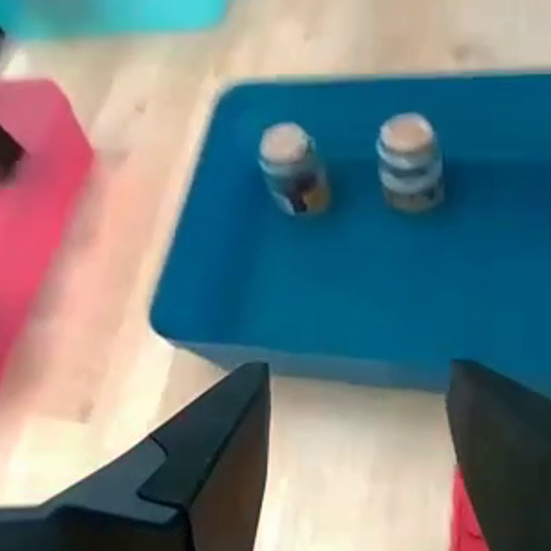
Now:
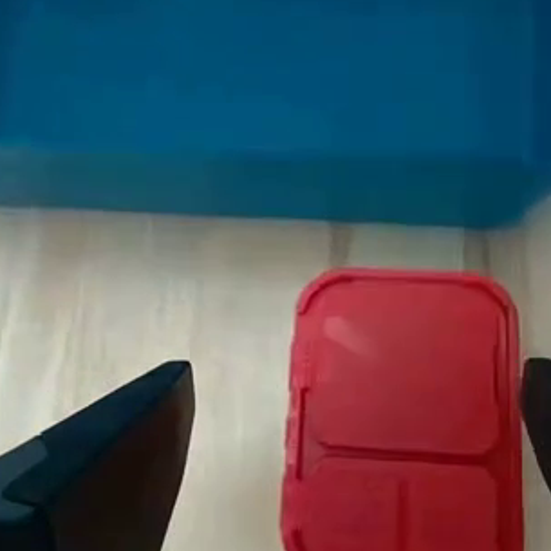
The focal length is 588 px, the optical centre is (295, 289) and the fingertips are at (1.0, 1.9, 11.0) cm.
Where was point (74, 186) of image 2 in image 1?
[307, 371]
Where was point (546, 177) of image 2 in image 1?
out of view
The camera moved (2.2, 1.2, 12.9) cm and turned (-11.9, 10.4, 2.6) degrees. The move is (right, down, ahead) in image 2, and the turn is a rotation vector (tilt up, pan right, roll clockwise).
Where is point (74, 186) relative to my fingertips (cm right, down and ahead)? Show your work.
Match in image 1: (307, 371)
Lens distortion: small
Corrected for the turn = (307, 371) rotated by (11.9, -10.4, -2.6) degrees = (200, 250)
Disparity in x = 200 - 74 = 126 px
Pixels from centre = 200 - 295 = -95 px
Depth = (focal length * move right - pixels from centre * move ahead) / disparity = (588 * 2.2 - (-95) * 12.9) / 126 = (1293.6 - (-1225.5)) / 126 = 2519.1 / 126 = 20.0 cm
Right of the camera = (x - centre x) * depth / focal length = (74 - 295) * 20.0 / 588 = -7.5 cm
Down from the camera = (y - centre y) * depth / focal length = (186 - 289) * 20.0 / 588 = -3.5 cm
Offset = (right, down, depth) - fingertips = (-7.5, -3.5, 20.0) - (1.0, 1.9, 11.0) = (-8.5, -5.4, 9.0) cm
Would the fingertips close on that exact spot? no
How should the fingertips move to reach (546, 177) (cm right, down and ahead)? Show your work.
Match in image 1: out of view, so can't triangulate
Depth by eye ~ 15.1 cm
Right of the camera = (x - centre x) * depth / focal length = (546 - 295) * 15.1 / 588 = 6.4 cm
Down from the camera = (y - centre y) * depth / focal length = (177 - 289) * 15.1 / 588 = -2.9 cm
Offset = (right, down, depth) - fingertips = (6.4, -2.9, 15.1) - (1.0, 1.9, 11.0) = (5.4, -4.8, 4.1) cm
Would the fingertips close on that exact spot? no
